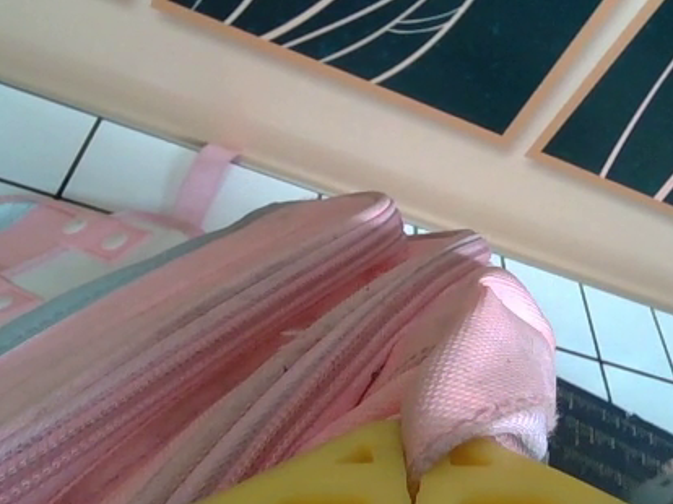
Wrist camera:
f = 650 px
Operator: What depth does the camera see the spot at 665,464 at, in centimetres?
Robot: Around 53.6 centimetres.
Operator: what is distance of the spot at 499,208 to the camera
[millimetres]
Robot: Around 645 millimetres.
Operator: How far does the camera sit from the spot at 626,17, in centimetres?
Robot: Around 48.5 centimetres.
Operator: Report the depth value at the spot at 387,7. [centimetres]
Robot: Around 49.6 centimetres.
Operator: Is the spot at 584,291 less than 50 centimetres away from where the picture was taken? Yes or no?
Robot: No.
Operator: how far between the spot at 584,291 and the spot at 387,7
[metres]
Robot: Around 0.369 metres.
